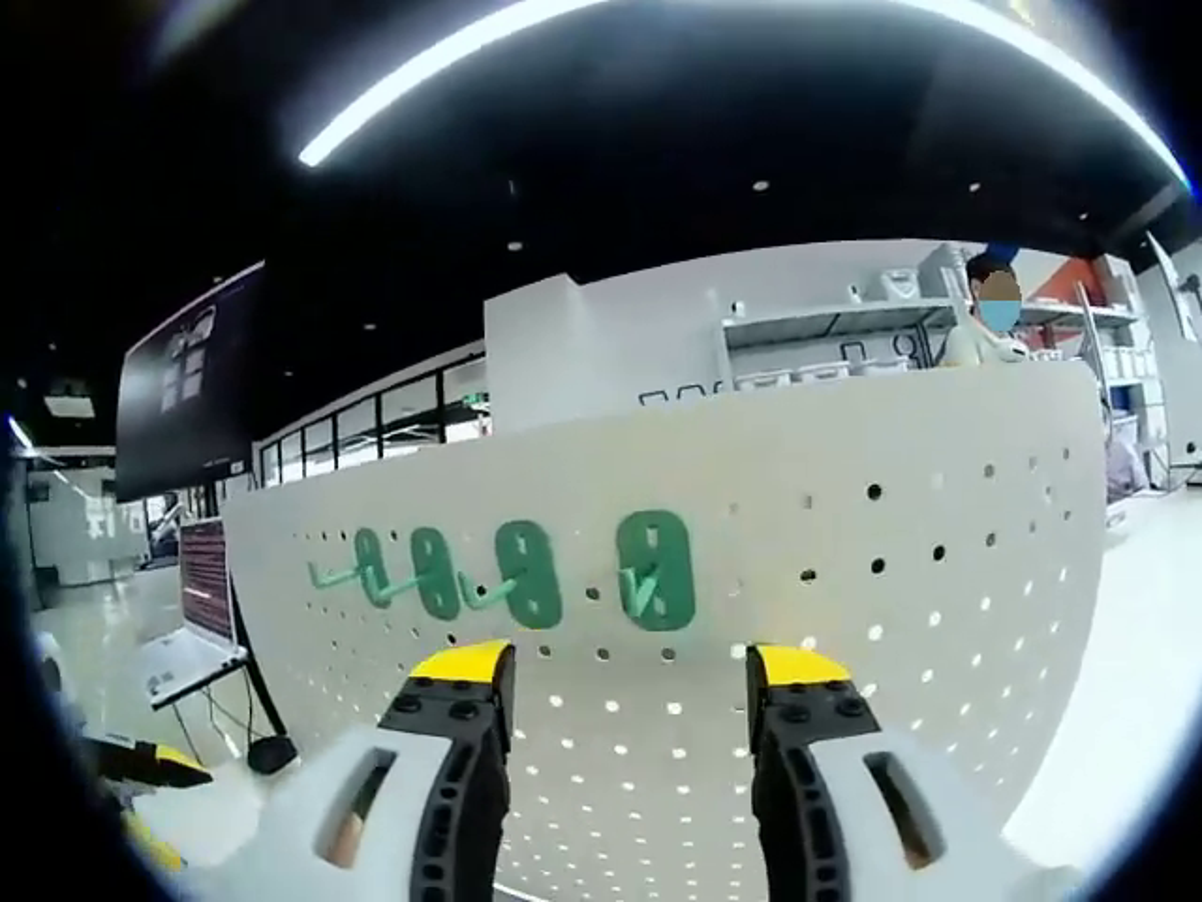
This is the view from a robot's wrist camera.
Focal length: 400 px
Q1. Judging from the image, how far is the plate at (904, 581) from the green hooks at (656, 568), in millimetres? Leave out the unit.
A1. 91

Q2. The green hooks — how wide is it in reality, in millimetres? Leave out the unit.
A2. 25

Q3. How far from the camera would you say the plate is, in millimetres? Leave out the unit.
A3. 110

